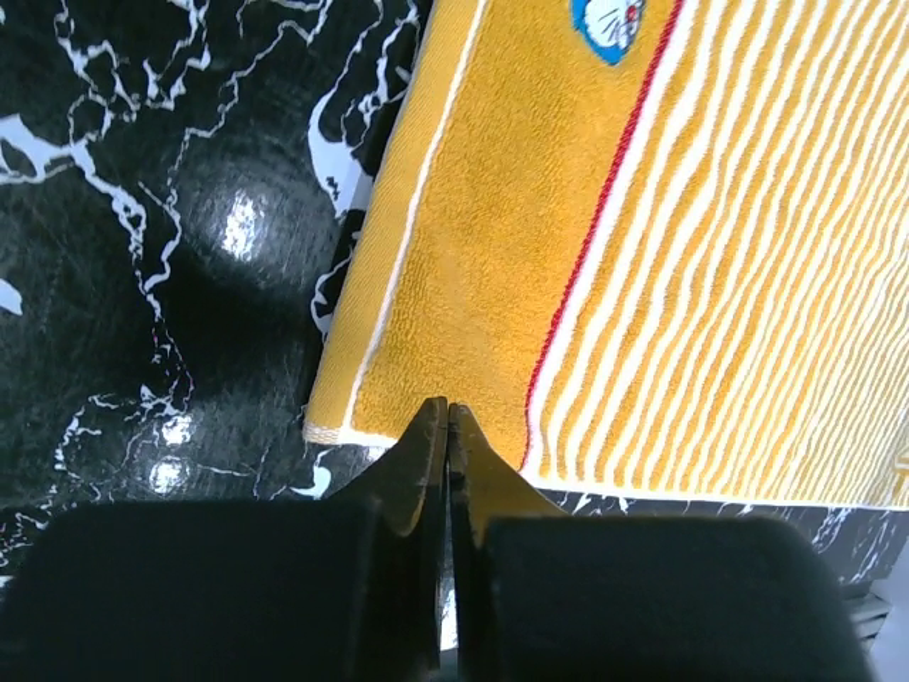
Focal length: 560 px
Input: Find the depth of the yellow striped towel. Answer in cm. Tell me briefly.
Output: 23.9 centimeters or so.
